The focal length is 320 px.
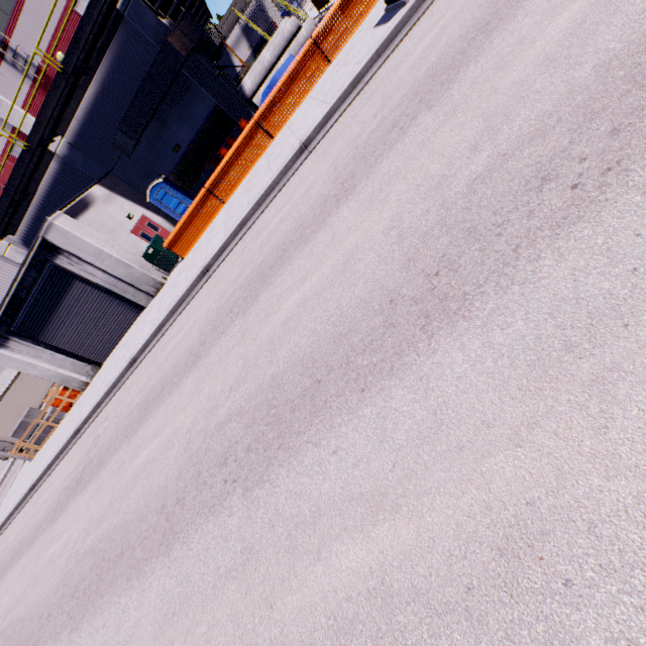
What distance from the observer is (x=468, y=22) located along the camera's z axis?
224 inches

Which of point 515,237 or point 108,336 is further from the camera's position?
point 108,336

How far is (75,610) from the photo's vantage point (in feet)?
19.2

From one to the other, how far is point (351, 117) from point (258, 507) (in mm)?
8412

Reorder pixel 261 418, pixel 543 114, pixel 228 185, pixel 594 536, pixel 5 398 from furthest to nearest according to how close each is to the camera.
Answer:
pixel 5 398 > pixel 228 185 > pixel 261 418 > pixel 543 114 > pixel 594 536

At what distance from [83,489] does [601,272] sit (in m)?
12.6

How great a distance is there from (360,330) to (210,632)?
347 centimetres

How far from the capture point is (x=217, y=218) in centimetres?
1366

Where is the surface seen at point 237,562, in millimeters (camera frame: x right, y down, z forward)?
(-911, 2561, 3451)

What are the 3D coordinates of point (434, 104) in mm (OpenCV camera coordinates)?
(1783, -3494, 5164)

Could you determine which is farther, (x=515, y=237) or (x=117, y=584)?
(x=117, y=584)

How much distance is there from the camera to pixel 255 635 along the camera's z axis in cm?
286

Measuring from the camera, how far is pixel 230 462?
448 centimetres

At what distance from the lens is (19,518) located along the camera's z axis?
1530 centimetres

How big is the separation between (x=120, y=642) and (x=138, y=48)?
74.8 feet

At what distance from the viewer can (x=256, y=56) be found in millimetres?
35844

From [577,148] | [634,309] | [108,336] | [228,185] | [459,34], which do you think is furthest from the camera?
[108,336]

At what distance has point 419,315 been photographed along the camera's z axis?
10.7 ft

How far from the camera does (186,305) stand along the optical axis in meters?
11.1

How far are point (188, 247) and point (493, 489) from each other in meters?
15.3

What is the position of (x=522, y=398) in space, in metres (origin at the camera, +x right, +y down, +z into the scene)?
(1.37, 0.52, 2.22)

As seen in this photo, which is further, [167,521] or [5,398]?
[5,398]

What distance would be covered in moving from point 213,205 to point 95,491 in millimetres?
10998
